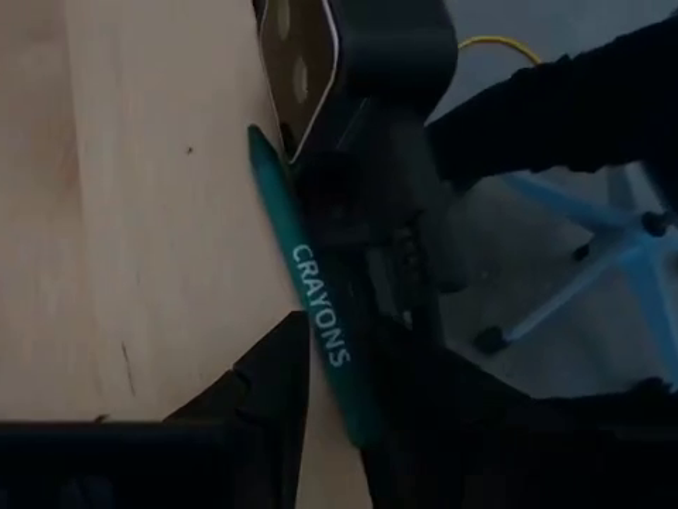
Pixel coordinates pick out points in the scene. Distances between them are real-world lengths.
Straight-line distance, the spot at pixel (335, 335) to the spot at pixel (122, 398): 5.5 cm.
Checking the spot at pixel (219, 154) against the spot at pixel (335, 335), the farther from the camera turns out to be the spot at pixel (219, 154).
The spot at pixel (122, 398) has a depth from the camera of 10.9 cm.
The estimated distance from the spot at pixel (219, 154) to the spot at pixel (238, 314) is 4.9 cm.
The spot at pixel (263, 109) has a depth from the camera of 14.5 cm.
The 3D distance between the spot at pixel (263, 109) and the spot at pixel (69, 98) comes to 5.8 cm.
